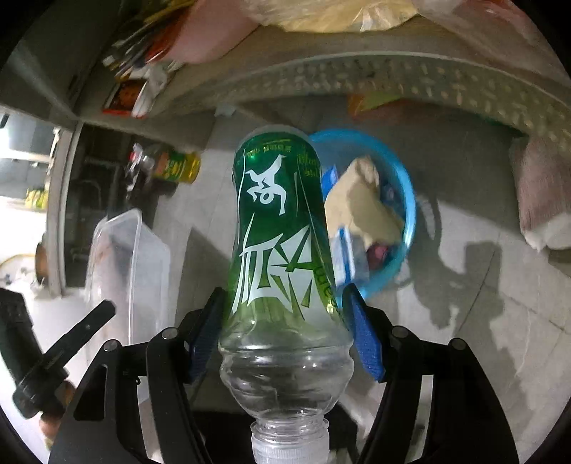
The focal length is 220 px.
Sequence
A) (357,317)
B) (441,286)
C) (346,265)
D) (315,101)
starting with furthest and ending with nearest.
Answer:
(315,101) → (441,286) → (346,265) → (357,317)

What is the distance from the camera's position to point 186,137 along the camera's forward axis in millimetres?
878

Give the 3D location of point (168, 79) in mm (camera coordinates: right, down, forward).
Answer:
(-308, -421, 419)

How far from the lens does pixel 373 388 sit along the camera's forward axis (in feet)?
1.296

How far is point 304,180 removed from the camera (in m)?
0.120

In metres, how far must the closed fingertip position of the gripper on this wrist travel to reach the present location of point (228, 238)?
0.678

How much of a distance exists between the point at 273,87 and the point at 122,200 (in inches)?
56.45

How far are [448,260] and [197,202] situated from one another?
97.6 cm

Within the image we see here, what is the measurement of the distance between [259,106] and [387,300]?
0.489 m

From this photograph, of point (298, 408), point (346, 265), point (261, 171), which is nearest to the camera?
point (298, 408)

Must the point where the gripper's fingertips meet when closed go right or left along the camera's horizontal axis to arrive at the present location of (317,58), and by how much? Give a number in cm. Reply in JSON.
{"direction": "right", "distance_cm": 2.6}

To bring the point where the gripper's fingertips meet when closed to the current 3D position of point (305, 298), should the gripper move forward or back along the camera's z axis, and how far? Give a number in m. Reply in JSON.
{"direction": "back", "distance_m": 0.039}

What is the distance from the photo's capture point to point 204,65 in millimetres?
272

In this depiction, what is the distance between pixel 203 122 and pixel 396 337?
1.100 meters

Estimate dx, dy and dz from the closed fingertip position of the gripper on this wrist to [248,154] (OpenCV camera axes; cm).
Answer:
(-2.3, -8.7, 0.0)

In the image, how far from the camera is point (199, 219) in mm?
936

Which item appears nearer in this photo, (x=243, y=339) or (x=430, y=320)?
(x=243, y=339)

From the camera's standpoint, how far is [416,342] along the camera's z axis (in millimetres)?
64

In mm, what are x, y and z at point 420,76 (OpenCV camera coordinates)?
(95, -110, 99)

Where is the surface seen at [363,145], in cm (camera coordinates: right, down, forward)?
(10.7, -12.0, 26.0)

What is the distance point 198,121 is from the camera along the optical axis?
88.0 centimetres

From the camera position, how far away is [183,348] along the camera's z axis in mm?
68

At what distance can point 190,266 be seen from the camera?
0.962 m

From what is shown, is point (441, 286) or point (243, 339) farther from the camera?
point (441, 286)

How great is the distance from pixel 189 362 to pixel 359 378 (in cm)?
51.1

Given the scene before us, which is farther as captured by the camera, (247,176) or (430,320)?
(430,320)

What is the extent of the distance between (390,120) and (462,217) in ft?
0.869
